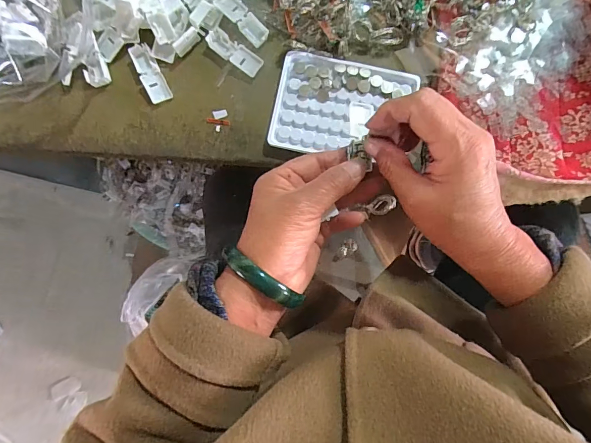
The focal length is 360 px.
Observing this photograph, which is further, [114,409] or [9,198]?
[9,198]

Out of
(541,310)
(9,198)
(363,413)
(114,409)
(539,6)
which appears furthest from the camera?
(9,198)

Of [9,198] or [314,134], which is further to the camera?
[9,198]

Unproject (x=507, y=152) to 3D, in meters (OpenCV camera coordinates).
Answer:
(0.198, -0.065, 0.318)

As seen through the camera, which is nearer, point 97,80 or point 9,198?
point 97,80

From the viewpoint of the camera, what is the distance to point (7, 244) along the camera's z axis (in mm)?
1058

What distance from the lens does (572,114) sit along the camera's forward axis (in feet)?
1.030

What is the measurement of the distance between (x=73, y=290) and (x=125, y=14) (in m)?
0.994

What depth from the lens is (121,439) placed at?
23.6cm

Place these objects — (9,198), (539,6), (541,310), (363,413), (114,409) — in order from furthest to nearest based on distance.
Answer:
(9,198) > (539,6) > (114,409) > (541,310) > (363,413)

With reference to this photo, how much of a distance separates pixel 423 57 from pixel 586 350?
0.932 ft

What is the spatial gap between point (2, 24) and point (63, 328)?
1014 millimetres

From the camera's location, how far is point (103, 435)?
0.789 feet

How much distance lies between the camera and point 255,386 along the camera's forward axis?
255 millimetres

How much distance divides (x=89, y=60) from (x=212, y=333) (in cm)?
28.7

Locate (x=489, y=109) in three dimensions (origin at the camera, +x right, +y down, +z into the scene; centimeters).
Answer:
(18.2, -10.5, 32.1)

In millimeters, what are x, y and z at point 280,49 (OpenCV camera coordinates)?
(-13, -167, 356)

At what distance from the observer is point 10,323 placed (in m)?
1.061

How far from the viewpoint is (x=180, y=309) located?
0.803ft

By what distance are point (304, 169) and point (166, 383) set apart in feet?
0.571

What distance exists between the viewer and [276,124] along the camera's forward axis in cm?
34.4

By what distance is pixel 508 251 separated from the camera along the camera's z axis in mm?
228

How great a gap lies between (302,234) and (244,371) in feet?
0.323
